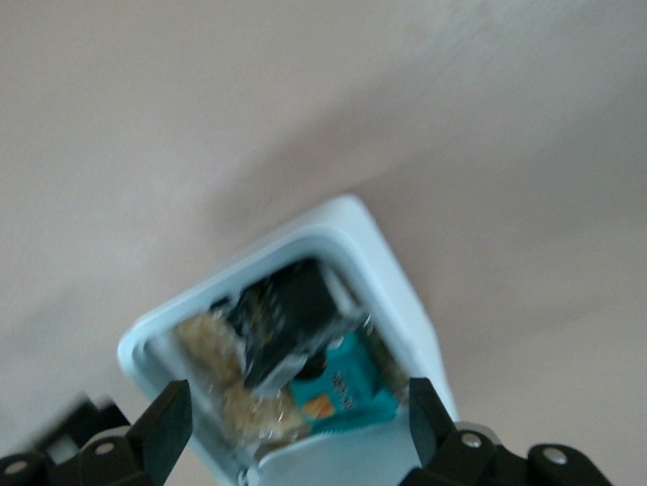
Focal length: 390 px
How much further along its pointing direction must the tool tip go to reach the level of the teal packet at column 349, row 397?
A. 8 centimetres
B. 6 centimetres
B. 6 centimetres
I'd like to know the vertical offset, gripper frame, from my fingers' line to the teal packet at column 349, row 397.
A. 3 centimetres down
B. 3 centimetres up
A. 3 centimetres down
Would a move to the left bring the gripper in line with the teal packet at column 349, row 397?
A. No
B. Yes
A. No
